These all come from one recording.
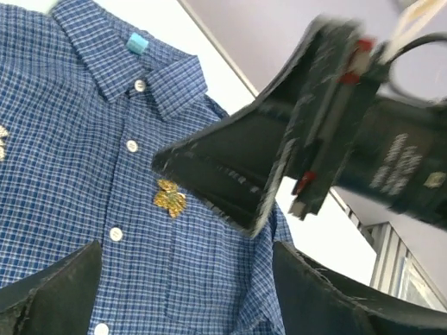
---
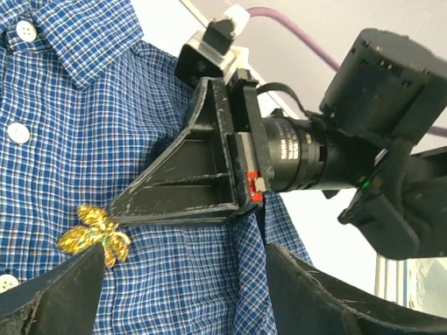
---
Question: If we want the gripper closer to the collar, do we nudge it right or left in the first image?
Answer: left

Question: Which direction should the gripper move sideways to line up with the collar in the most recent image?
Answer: left

